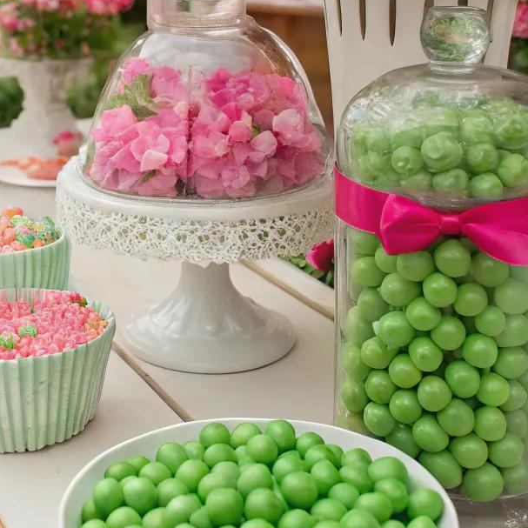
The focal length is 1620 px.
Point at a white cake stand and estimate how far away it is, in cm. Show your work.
Location: (203, 268)
Endpoints: (56, 211), (292, 331)
Size in pixels = √((292 − 56)² + (331 − 211)²) = 265 px
Real size ≈ 22.0 cm
Distance from the camera = focal length × real size / size in pixels = 1620 × 22.0 / 265 = 134.5 cm
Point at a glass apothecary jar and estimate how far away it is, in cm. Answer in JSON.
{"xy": [452, 276], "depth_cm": 105.5}
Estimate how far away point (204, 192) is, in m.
1.334
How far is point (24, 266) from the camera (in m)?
1.385
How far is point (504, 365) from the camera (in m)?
1.060
